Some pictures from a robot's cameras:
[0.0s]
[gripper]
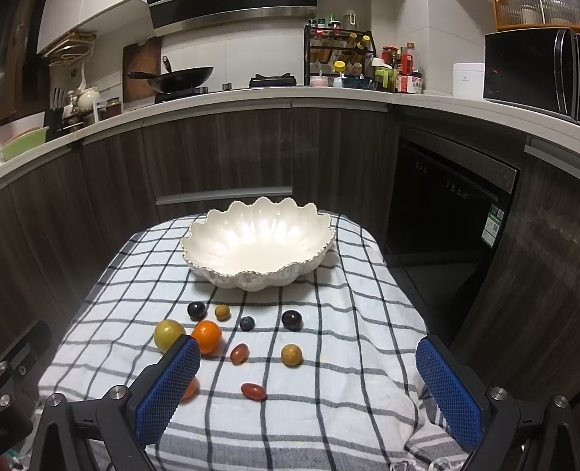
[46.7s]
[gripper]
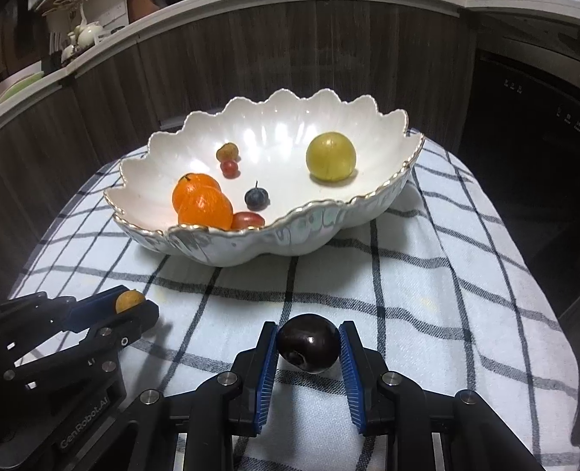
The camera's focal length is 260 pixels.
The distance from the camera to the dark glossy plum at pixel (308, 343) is 10 centimetres.
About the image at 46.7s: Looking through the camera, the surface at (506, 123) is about 41 centimetres away.
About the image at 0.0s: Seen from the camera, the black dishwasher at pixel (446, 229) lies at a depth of 62 centimetres.
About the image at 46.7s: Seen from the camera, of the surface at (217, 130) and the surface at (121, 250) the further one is the surface at (217, 130).
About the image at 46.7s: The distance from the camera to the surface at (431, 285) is 15 centimetres.
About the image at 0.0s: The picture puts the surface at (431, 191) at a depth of 69 centimetres.
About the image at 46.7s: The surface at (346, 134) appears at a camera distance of 28 centimetres.
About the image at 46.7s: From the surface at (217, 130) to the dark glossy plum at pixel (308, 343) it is 30 centimetres.
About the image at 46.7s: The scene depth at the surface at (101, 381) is 7 centimetres.
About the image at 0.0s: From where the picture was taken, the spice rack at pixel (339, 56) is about 110 centimetres away.
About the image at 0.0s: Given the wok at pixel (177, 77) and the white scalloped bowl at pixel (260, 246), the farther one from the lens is the wok.
